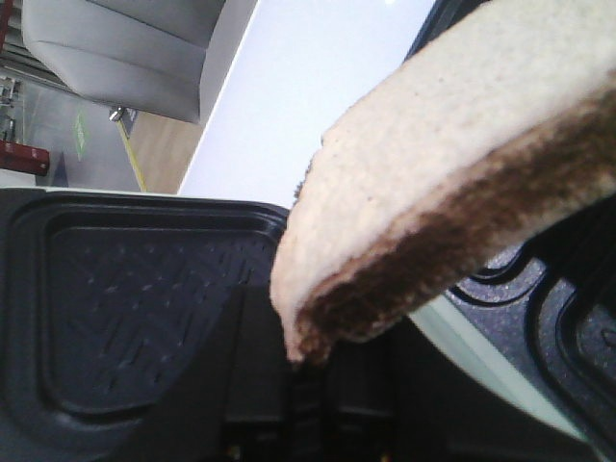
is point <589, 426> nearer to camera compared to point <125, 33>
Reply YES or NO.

YES.

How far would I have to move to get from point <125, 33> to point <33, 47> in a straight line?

About 225 mm.

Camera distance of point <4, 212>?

About 177 mm.

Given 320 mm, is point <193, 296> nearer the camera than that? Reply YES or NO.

YES.

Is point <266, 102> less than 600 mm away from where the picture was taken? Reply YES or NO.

YES.

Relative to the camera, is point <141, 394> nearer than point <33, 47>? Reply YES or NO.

YES.

